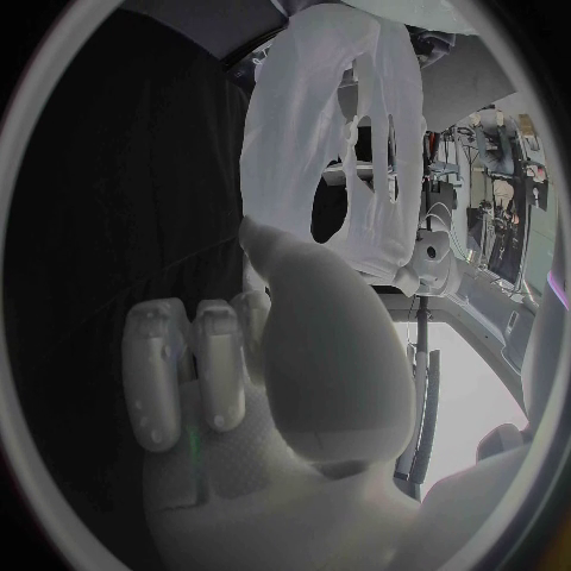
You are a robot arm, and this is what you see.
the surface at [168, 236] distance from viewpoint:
39.6 cm
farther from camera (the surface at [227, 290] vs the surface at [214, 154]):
the surface at [227, 290]
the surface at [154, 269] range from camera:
36.0 cm
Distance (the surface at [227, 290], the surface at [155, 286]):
34.6 cm
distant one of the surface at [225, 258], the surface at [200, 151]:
the surface at [225, 258]
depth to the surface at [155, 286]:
36.5 cm
